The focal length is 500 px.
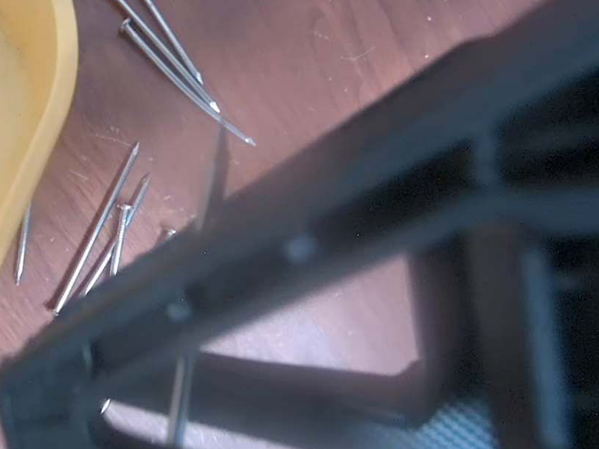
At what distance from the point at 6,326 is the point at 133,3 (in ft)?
0.445

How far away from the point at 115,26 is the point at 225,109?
57mm

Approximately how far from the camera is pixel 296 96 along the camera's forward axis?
23.6 cm

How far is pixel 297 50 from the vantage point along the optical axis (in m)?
0.238

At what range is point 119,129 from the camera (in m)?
0.195

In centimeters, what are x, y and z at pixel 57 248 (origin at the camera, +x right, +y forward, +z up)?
(-9.7, 18.2, -0.9)

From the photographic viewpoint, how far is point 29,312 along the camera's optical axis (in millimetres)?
176

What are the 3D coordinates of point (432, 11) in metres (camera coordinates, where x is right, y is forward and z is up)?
(0.061, 0.274, 0.098)

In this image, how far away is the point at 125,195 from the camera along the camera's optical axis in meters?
0.196

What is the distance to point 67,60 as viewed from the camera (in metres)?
0.120

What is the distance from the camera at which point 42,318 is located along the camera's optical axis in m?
0.178

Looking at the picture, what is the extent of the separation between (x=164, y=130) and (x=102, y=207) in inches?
1.62

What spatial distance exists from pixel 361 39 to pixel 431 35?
0.040 meters

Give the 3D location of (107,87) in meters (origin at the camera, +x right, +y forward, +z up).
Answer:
(-0.080, 0.193, 0.053)

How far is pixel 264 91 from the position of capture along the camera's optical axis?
229mm

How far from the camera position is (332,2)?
0.247 m
